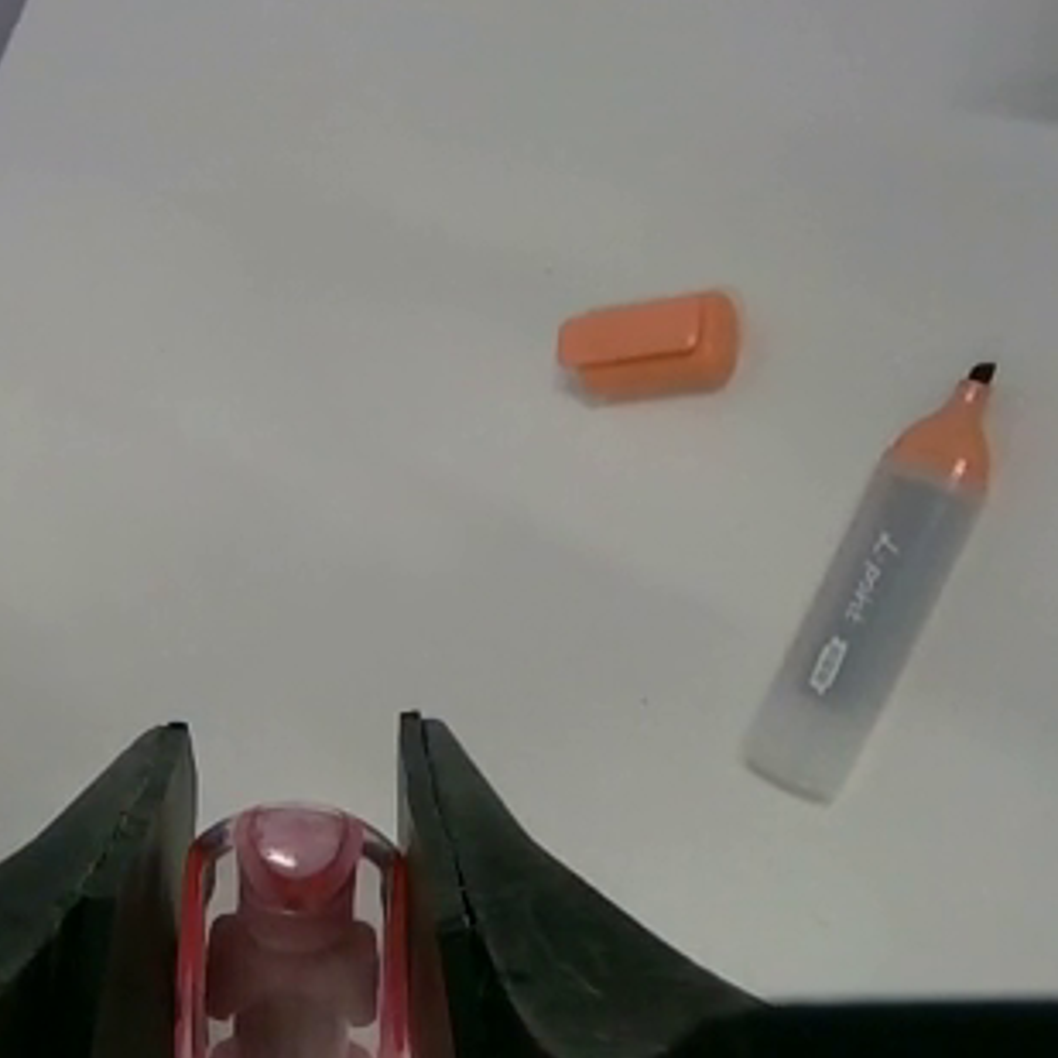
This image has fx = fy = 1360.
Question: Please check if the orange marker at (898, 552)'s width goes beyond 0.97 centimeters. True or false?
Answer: true

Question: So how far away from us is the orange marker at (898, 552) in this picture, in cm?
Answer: It's about 29.7 centimeters away.

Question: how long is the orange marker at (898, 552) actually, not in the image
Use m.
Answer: My estimate is 0.104 meters.

